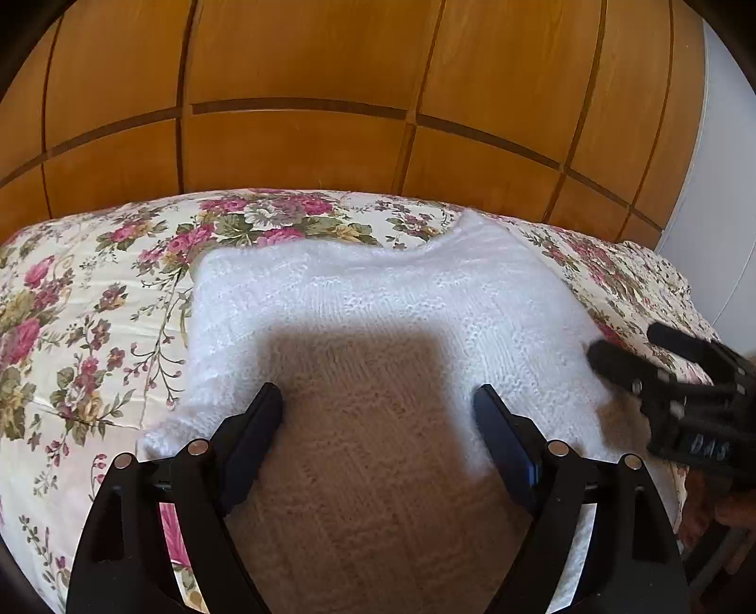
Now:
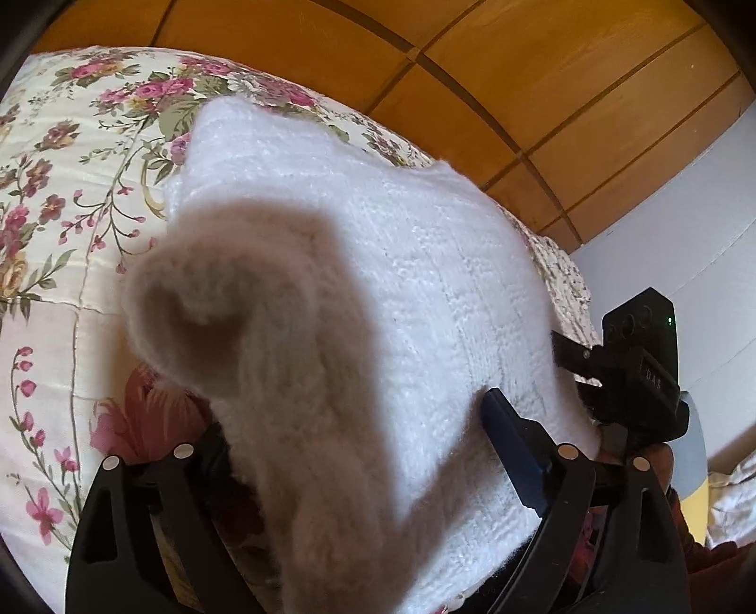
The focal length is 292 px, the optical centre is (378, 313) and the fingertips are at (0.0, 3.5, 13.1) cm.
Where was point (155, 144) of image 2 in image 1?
[189, 294]
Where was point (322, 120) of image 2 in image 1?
[340, 223]
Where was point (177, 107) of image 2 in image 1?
[203, 254]
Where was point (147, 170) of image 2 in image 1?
[184, 318]
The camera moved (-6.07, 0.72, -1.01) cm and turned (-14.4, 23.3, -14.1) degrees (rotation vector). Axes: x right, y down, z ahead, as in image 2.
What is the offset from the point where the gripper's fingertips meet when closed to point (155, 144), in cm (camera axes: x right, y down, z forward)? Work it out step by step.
Match in image 1: (189, 294)
Lens distortion: too large to triangulate
Depth ≈ 12.0 cm
Right of the camera ≈ -14.2 cm
Down from the camera ≈ -10.8 cm
From the fingertips = (right, down, depth) - fingertips = (-14.2, -10.8, 12.0) - (0.0, 3.5, 13.1) = (-14.2, -14.3, -1.1) cm
If I closed now, would that point be between the fingertips? no
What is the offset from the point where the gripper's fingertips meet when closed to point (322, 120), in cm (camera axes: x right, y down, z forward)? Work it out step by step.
Match in image 1: (340, 223)
Lens distortion: too large to triangulate
Depth ≈ 25.0 cm
Right of the camera ≈ -5.9 cm
Down from the camera ≈ -20.0 cm
From the fingertips = (right, down, depth) - fingertips = (-5.9, -20.0, 25.0) - (0.0, 3.5, 13.1) = (-5.9, -23.5, 11.9) cm
If I closed now, would that point be between the fingertips? no
